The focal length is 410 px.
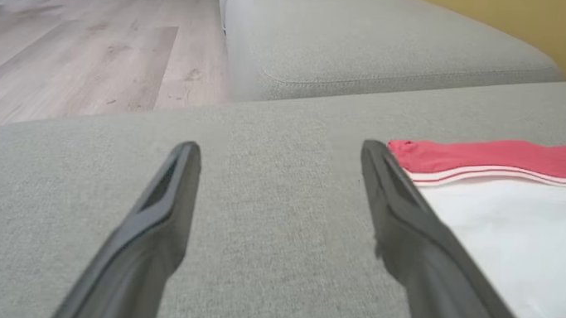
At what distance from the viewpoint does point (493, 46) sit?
69.3 cm

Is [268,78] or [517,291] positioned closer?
[517,291]

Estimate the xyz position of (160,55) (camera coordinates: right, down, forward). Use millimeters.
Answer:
(-556, -471, 1789)

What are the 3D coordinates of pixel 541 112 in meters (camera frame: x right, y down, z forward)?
(0.254, -0.046, 0.393)

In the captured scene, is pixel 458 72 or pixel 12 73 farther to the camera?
pixel 12 73

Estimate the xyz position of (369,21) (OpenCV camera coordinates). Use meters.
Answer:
(0.169, -0.271, 0.779)

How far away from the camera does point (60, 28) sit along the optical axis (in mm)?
2230

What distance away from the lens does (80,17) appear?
245.0 cm

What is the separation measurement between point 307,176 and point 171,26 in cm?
216.6

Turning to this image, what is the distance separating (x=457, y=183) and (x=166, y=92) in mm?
1286

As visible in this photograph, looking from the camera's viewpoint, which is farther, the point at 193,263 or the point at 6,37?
the point at 6,37

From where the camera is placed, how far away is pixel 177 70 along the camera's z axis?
161.4 cm

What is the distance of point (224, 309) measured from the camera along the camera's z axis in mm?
210

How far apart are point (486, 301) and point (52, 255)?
0.814 ft

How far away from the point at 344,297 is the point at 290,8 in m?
0.823

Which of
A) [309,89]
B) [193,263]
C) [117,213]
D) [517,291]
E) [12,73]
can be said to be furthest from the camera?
[12,73]

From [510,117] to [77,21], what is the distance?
102.26 inches

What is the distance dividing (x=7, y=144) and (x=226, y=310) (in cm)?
30.2

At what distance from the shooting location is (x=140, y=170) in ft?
1.044

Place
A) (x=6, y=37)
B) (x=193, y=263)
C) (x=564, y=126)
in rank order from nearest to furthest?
(x=193, y=263), (x=564, y=126), (x=6, y=37)

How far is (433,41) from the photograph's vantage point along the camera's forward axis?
0.690 m

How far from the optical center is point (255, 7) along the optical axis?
101.0cm

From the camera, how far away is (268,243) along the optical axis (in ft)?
0.806
